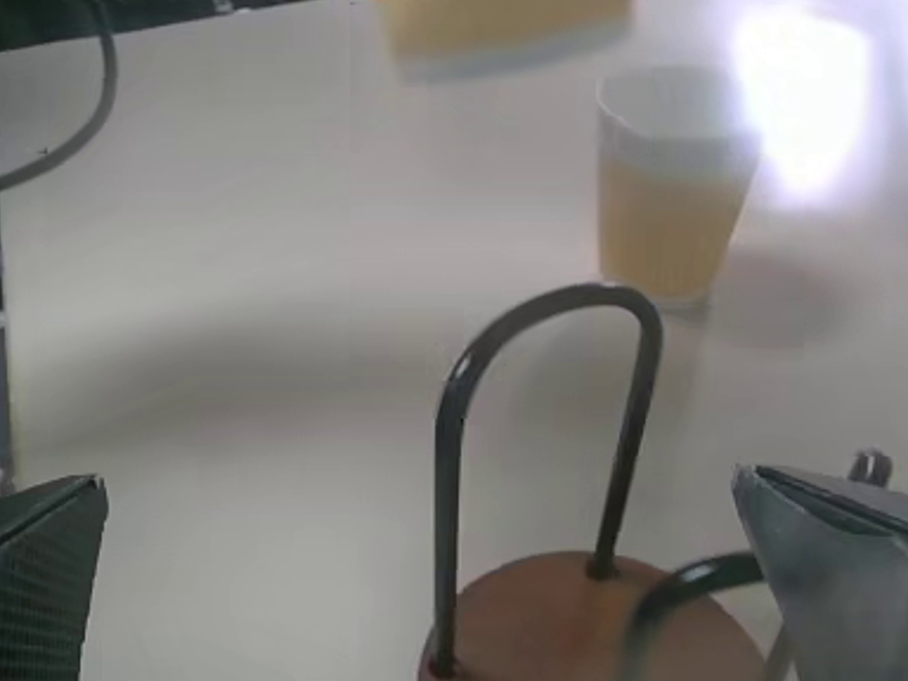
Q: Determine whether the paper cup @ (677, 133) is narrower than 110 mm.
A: yes
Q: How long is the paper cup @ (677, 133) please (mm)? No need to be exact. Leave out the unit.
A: 102
